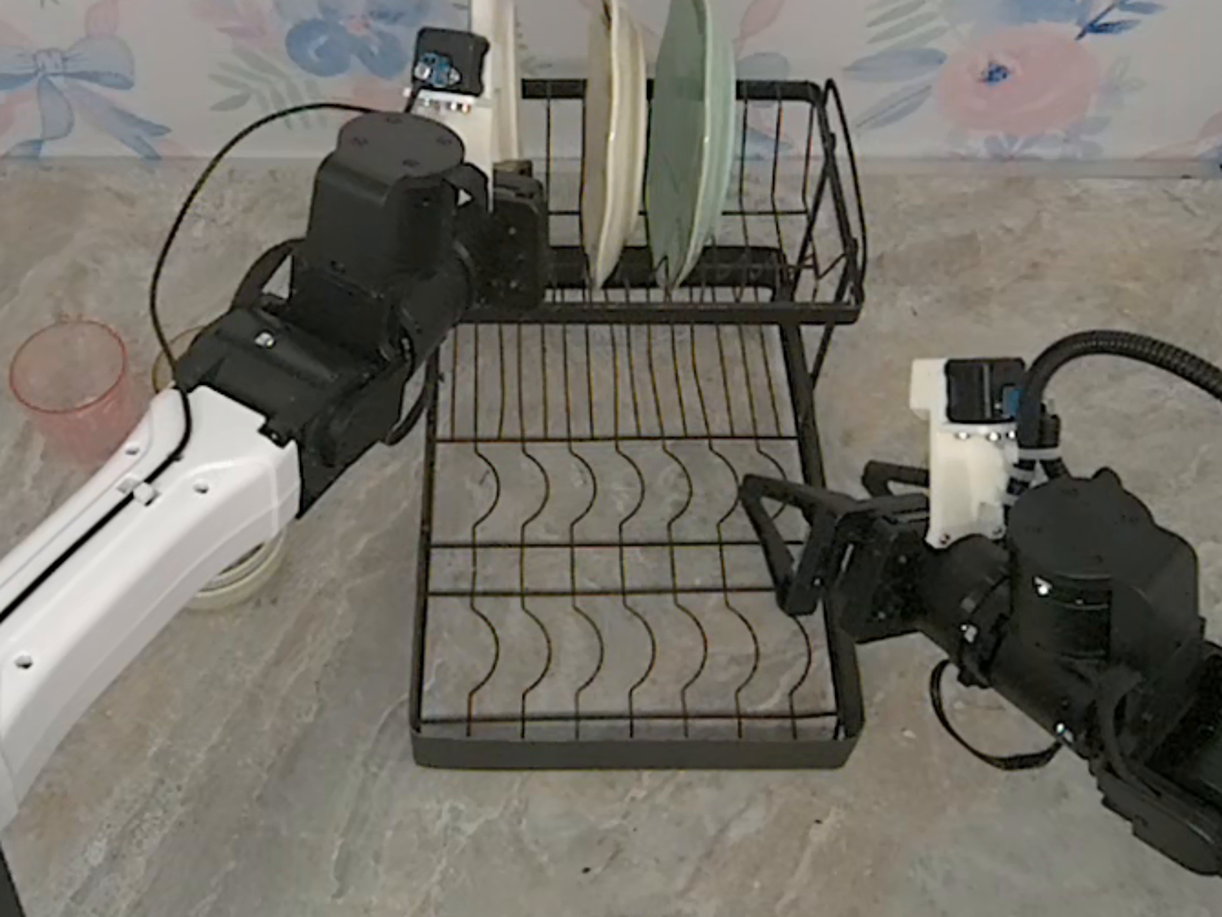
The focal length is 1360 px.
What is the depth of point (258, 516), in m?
0.549
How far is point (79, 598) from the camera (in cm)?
48.5
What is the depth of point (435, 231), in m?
0.603
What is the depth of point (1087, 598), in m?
0.546
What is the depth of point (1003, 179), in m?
1.237
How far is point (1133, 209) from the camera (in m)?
1.210
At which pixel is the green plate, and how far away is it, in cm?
(691, 205), 76.4 cm
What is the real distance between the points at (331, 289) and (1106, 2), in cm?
82.7
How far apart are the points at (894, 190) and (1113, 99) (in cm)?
21.2
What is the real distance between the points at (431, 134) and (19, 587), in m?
0.259
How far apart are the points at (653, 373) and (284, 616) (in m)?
0.333
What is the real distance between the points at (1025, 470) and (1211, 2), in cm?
69.1
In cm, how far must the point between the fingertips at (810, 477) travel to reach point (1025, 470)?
13.8
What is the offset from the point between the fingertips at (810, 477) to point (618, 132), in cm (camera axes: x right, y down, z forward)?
-10.6, -19.0, -0.2
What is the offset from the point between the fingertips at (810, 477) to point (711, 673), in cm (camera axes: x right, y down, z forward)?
-3.1, 15.3, 17.0
